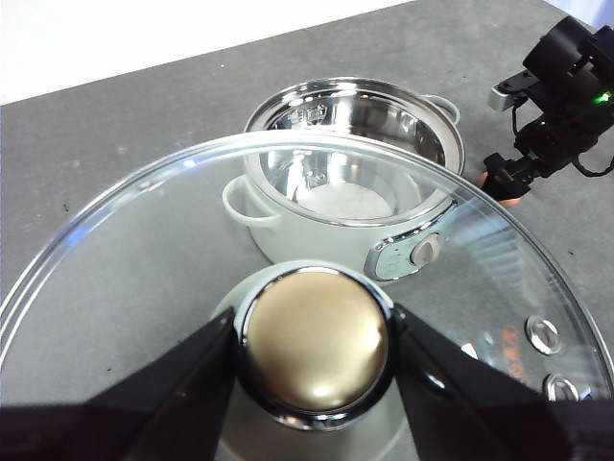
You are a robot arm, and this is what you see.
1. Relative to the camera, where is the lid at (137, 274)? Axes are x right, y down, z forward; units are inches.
(-8.2, 2.0, 20.4)
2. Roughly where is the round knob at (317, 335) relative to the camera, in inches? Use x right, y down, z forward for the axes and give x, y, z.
(0.0, 1.0, 4.2)
